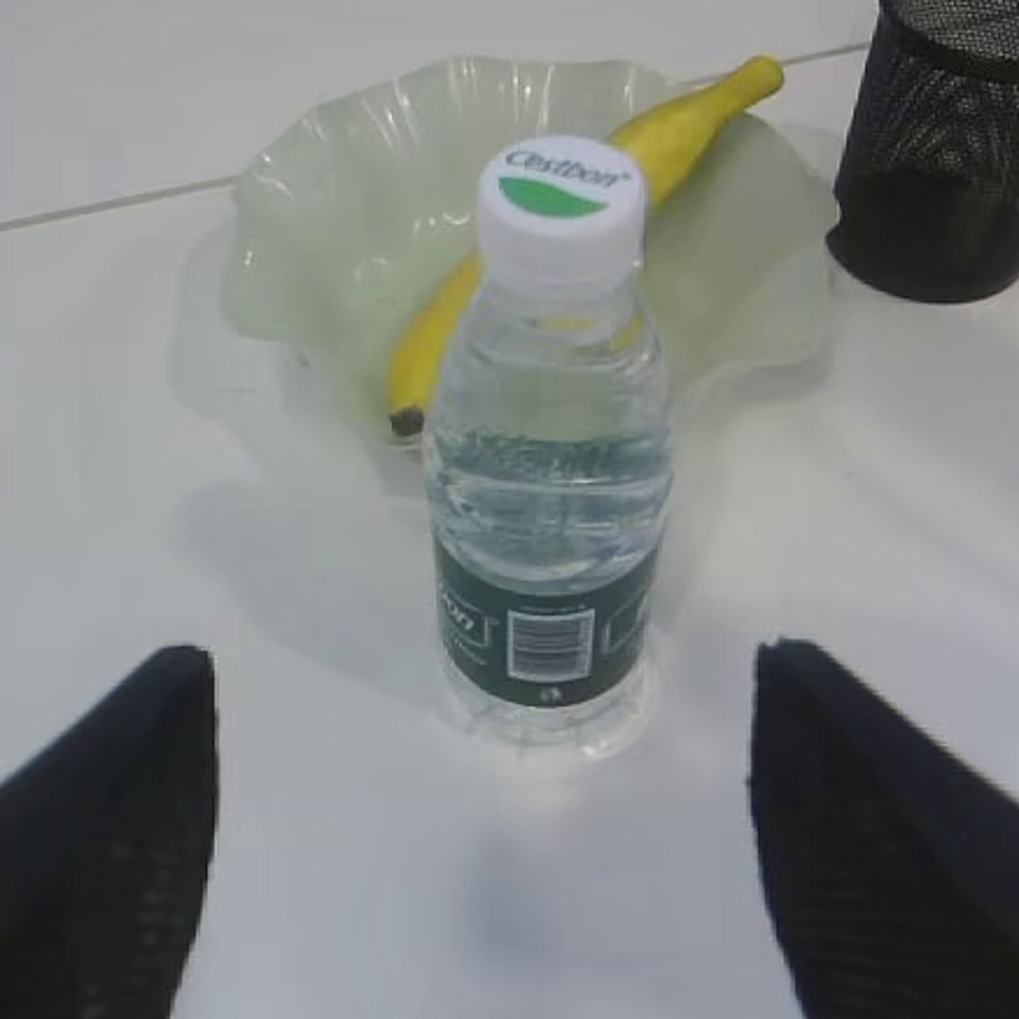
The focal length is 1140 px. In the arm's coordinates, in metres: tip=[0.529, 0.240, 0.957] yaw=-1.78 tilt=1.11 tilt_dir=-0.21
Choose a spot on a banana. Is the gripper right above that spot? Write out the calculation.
Banana: at (672, 134)
Going straight down, the gripper lands: below the picture
Error right in the picture ~ 0.073 m
Error up in the picture ~ 0.312 m
Picture right, in the arm's axes = (cos(yaw), sin(yaw)) = (cos(-1.78), sin(-1.78)) = (-0.208, -0.978)
Picture up, in the arm's axes = (-sin(yaw), cos(yaw)) = (0.978, -0.208)
Move = error right * picture right + error up * picture up = 0.073 * (-0.208, -0.978) + 0.312 * (0.978, -0.208) = (0.290, -0.136) m
New position = tip + move = (0.529, 0.240) + (0.290, -0.136) = (0.819, 0.104) m
Length of the move = sqrt(0.290**2 + (-0.136)**2) = 0.320 m
Lined up (within 0.02 m)? 0.320 >= 0.02, so no
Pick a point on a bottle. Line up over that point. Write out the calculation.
Bottle: at (546, 425)
Going straight down, the gripper lands: below the picture
Error right in the picture ~ 0.014 m
Error up in the picture ~ 0.103 m
Picture right, in the arm's axes = (cos(yaw), sin(yaw)) = (cos(-1.78), sin(-1.78)) = (-0.208, -0.978)
Picture up, in the arm's axes = (-sin(yaw), cos(yaw)) = (0.978, -0.208)
Move = error right * picture right + error up * picture up = 0.014 * (-0.208, -0.978) + 0.103 * (0.978, -0.208) = (0.098, -0.035) m
New position = tip + move = (0.529, 0.240) + (0.098, -0.035) = (0.627, 0.205) m
Length of the move = sqrt(0.098**2 + (-0.035)**2) = 0.104 m
Lined up already (within 0.02 m)? 0.104 >= 0.02, so no
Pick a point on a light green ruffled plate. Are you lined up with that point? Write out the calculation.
Light green ruffled plate: at (355, 208)
Going straight down, the gripper lands: below the picture
Error right in the picture ~ -0.048 m
Error up in the picture ~ 0.311 m
Picture right, in the arm's axes = (cos(yaw), sin(yaw)) = (cos(-1.78), sin(-1.78)) = (-0.208, -0.978)
Picture up, in the arm's axes = (-sin(yaw), cos(yaw)) = (0.978, -0.208)
Move = error right * picture right + error up * picture up = -0.048 * (-0.208, -0.978) + 0.311 * (0.978, -0.208) = (0.314, -0.018) m
New position = tip + move = (0.529, 0.240) + (0.314, -0.018) = (0.843, 0.222) m
Length of the move = sqrt(0.314**2 + (-0.018)**2) = 0.315 m
Lined up (within 0.02 m)? 0.315 >= 0.02, so no
